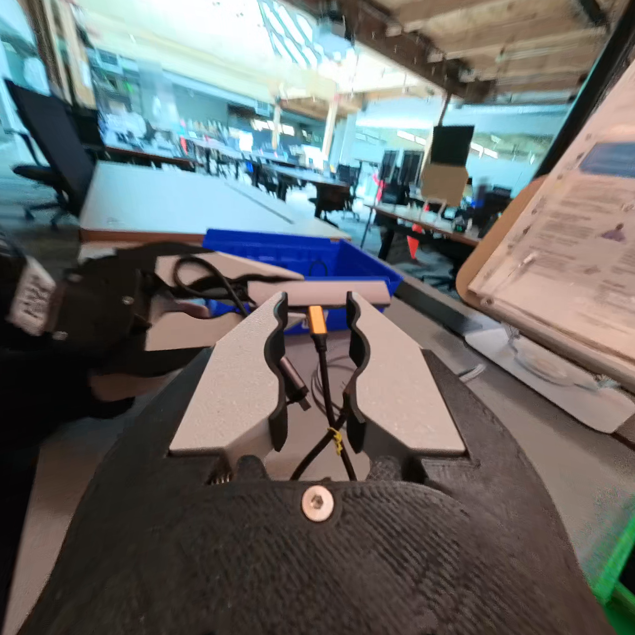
Estimate the camera's range to the surface at x=186, y=19. Give it in feet. Answer in JSON. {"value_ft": 13.9}
What's the distance from my viewpoint to the surface at x=93, y=229, in feet? Answer in JSON. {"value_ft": 1.9}
Am I right that the surface at x=2, y=94 is closer to the camera than the surface at x=32, y=410, or not? Answer in JSON. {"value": false}
